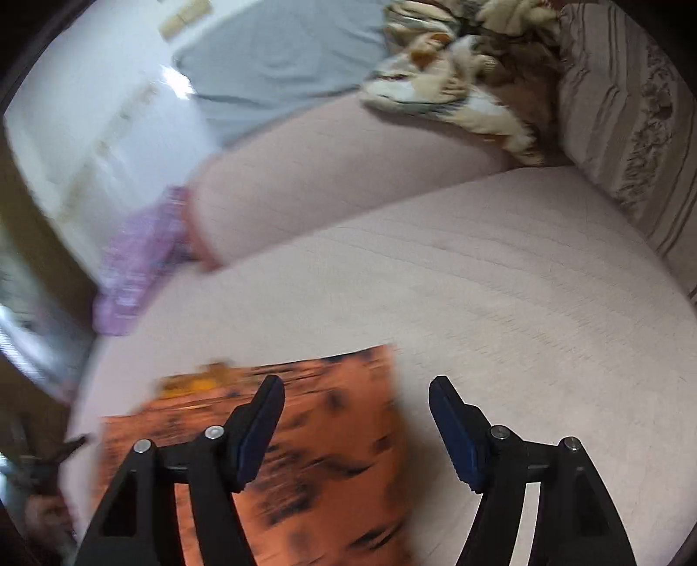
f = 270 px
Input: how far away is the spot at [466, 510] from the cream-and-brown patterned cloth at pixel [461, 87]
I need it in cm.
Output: Approximately 56.2 cm.
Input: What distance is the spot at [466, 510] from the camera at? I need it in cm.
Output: Approximately 13.9 cm.
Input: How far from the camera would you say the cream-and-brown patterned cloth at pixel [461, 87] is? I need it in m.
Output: Approximately 0.321 m.
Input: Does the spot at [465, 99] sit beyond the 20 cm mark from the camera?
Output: Yes.
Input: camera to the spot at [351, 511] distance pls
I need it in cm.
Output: Approximately 14.3 cm.
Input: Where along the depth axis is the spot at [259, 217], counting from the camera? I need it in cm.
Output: Approximately 49.9 cm.
